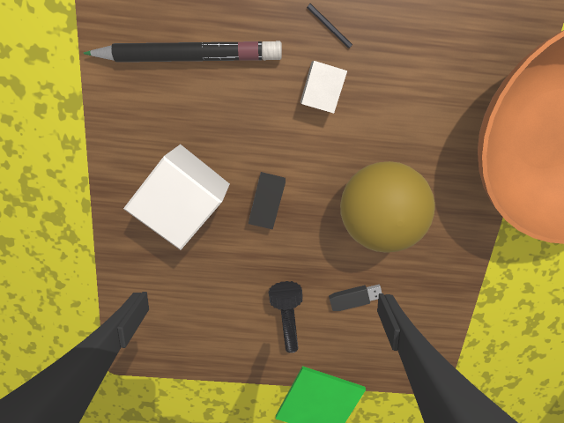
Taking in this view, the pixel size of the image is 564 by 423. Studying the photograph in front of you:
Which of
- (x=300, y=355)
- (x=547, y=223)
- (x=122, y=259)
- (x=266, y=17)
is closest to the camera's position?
(x=266, y=17)

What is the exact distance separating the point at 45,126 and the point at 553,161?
1.301ft

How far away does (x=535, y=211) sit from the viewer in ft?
0.971

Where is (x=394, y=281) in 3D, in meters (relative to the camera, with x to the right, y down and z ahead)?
(0.100, 0.063, 0.339)

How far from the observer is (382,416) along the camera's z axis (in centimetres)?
39.4

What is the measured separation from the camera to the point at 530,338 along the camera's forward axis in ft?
1.191

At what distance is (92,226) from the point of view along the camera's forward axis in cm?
31.7

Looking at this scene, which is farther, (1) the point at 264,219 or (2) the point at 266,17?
(1) the point at 264,219

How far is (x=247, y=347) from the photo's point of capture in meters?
0.361

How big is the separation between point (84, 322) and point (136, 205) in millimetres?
161

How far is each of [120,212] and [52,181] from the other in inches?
2.25

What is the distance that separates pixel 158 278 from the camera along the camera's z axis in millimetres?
335

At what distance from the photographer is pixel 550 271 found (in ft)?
1.111

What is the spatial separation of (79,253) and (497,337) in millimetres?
390

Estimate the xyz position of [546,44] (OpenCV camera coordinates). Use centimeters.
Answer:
(16.1, -10.1, 23.0)

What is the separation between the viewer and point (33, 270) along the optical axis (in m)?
0.331

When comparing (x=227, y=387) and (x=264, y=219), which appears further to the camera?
(x=227, y=387)
